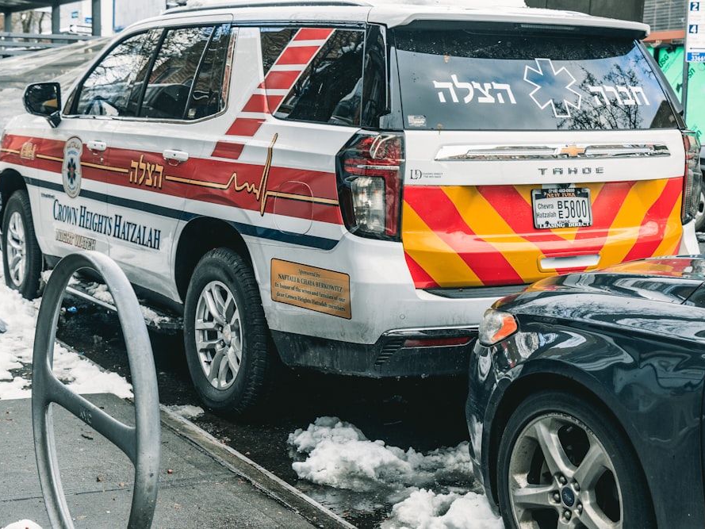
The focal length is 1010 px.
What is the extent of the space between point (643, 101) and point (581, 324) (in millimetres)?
2037

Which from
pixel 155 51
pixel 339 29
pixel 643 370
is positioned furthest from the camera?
pixel 155 51

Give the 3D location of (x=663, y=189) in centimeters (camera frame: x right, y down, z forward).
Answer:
(149, -36, 483)

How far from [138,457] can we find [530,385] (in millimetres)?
1344

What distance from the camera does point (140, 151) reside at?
5.69m

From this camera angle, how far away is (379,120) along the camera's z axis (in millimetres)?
4242

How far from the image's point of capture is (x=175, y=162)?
5.35m

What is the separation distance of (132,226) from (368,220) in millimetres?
2123

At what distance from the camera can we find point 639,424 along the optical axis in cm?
288

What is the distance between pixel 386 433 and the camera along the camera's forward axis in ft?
16.5

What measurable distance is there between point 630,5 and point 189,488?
20.6 m

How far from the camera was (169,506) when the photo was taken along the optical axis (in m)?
3.88

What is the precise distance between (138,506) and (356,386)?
3.12 meters

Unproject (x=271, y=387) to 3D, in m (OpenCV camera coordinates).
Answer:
(-0.39, 0.60, 4.91)

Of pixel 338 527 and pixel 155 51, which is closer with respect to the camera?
pixel 338 527

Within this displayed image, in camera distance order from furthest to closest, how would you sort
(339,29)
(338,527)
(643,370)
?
(339,29) → (338,527) → (643,370)

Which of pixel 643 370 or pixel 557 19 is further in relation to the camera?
pixel 557 19

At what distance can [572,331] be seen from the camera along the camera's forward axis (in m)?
3.22

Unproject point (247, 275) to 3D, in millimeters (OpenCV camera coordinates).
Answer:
(-512, 54, 4900)

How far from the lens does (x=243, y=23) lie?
522cm

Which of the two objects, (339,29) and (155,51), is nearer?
(339,29)

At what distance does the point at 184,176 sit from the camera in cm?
528

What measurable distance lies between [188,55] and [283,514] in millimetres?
2797
